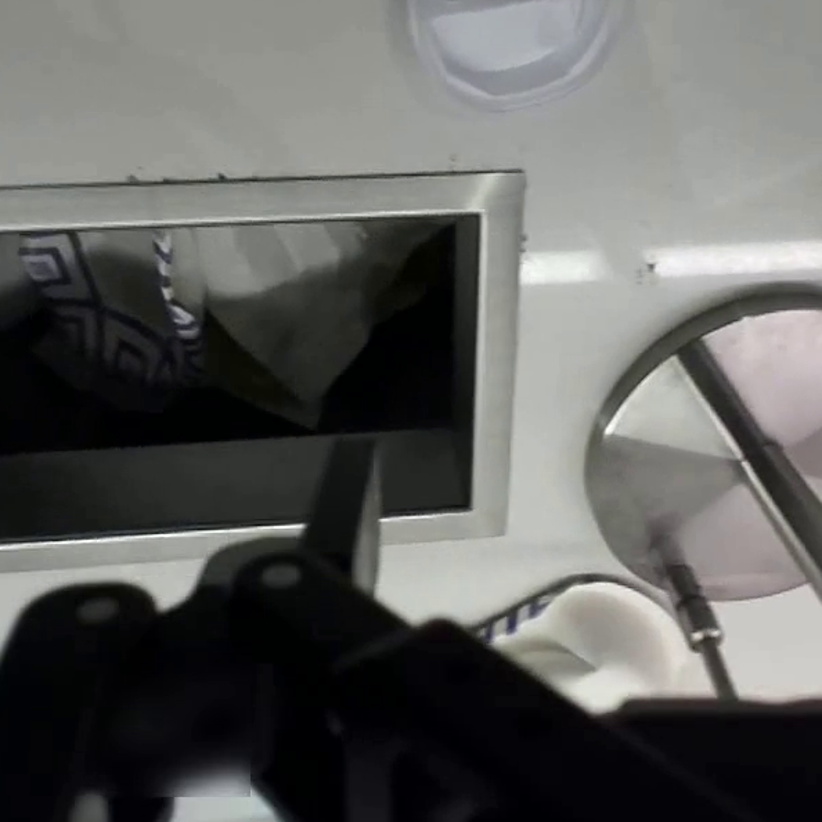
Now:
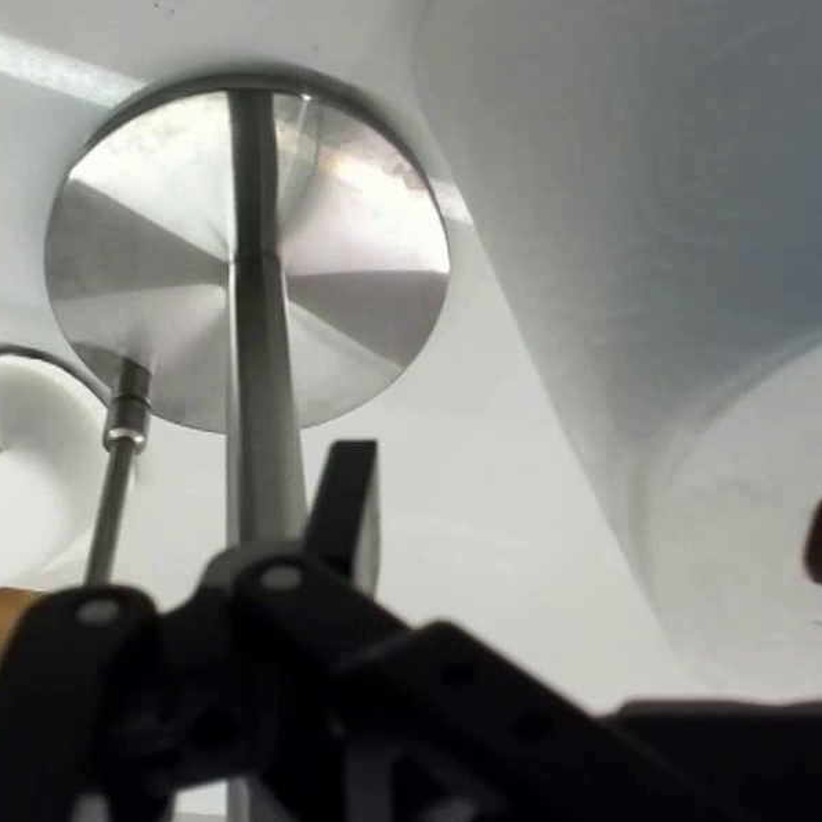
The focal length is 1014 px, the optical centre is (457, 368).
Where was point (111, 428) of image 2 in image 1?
[691, 630]
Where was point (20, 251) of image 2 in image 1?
[565, 503]
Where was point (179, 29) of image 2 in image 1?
[661, 294]
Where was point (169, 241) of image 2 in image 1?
[691, 459]
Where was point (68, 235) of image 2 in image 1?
[610, 483]
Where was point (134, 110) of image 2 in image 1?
[641, 369]
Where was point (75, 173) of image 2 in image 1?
[607, 433]
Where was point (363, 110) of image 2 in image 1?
out of view
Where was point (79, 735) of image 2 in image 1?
on the gripper
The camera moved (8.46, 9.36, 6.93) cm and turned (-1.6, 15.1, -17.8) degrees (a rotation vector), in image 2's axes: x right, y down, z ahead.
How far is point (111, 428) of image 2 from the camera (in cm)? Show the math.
Same point in image 1: (691, 630)
Lens distortion: small
Corrected for the turn = (691, 630) rotated by (1.6, -15.1, 17.8) degrees = (339, 613)
Shift in x = 339 - 111 = 228 px
Pixels from centre = 339 - 457 = -118 px
Depth = (focal length * move right - pixels from centre * move ahead) / shift = (1014 * 8.46 - (-118) * 6.93) / 228 = (8578.44 - (-817.74)) / 228 = 9396.18 / 228 = 41.2 cm
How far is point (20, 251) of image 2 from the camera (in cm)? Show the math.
Same point in image 1: (565, 503)
Lens distortion: small
Corrected for the turn = (565, 503) rotated by (1.6, -15.1, 17.8) degrees = (258, 461)
Shift in x = 258 - 20 = 238 px
Pixels from centre = 258 - 457 = -199 px
Depth = (focal length * move right - pixels from centre * move ahead) / shift = (1014 * 8.46 - (-199) * 6.93) / 238 = (8578.44 - (-1379.07)) / 238 = 9957.51 / 238 = 41.8 cm
